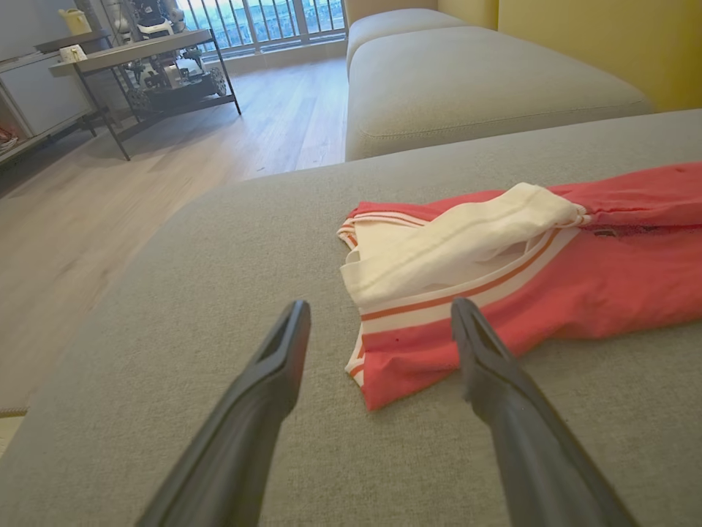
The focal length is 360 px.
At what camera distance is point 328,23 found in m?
3.499

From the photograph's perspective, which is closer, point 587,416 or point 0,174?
point 587,416

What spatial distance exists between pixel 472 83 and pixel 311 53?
10.826 feet

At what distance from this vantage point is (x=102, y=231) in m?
1.301

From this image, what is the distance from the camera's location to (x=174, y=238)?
1.283 feet

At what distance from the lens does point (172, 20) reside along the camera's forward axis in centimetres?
242.4

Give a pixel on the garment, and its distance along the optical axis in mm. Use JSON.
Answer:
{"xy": [642, 248], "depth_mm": 205}

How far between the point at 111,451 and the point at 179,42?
2161 mm

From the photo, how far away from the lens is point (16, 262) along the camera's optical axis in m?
1.231

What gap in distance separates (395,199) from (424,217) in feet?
0.283

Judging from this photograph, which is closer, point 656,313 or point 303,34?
point 656,313

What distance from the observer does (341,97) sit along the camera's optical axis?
87.97 inches

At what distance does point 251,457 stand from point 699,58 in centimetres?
83.9

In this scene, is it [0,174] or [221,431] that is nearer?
[221,431]

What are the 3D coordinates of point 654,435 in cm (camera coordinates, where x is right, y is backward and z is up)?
(14.3, -15.0, -8.1)

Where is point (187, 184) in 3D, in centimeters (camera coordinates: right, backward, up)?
(-66.4, -152.1, 32.4)

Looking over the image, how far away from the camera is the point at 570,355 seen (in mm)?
184

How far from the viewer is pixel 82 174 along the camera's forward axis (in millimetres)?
1842

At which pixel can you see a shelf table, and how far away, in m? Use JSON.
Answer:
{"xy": [130, 51], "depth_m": 1.716}
